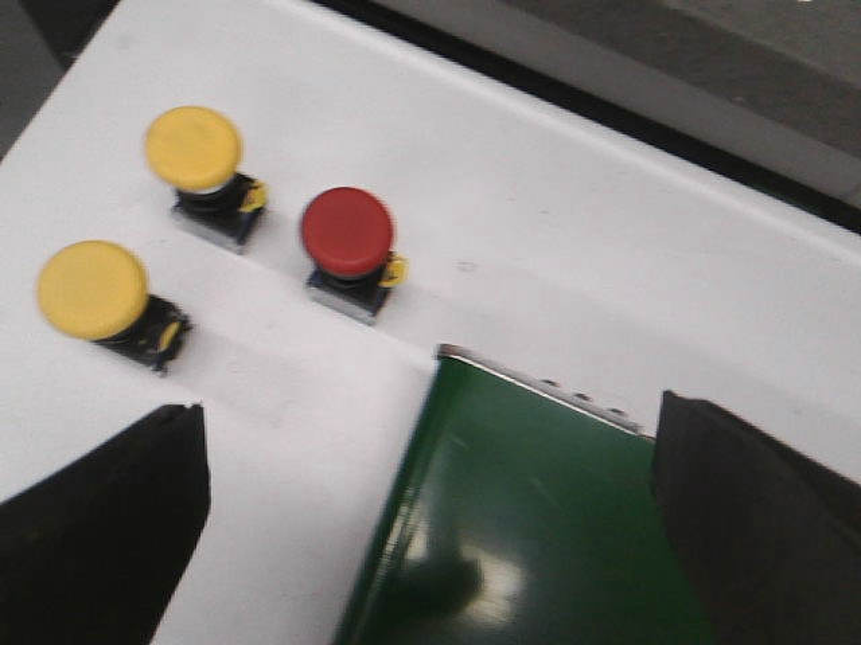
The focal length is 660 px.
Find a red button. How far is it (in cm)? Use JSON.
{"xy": [347, 229], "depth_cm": 26.2}
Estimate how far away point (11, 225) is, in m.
0.321
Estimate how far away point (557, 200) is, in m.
0.365
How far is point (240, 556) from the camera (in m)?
0.285
